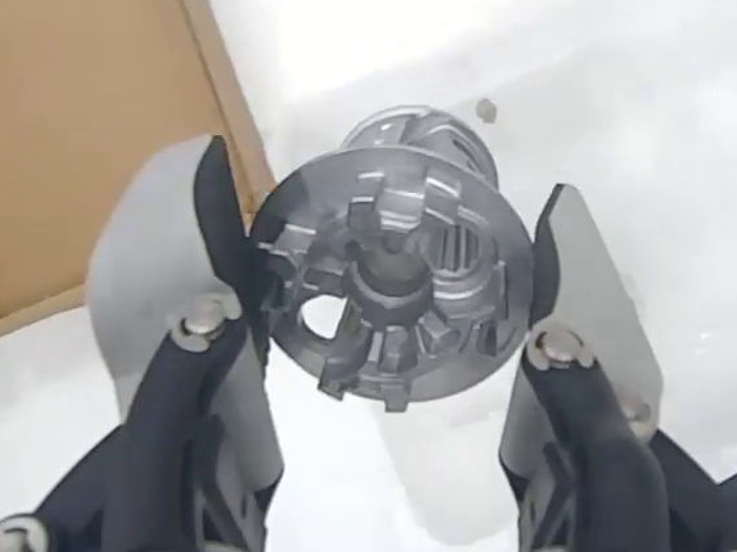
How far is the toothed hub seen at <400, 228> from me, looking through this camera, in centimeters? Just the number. 11.9
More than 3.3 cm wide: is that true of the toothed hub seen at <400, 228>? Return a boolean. true
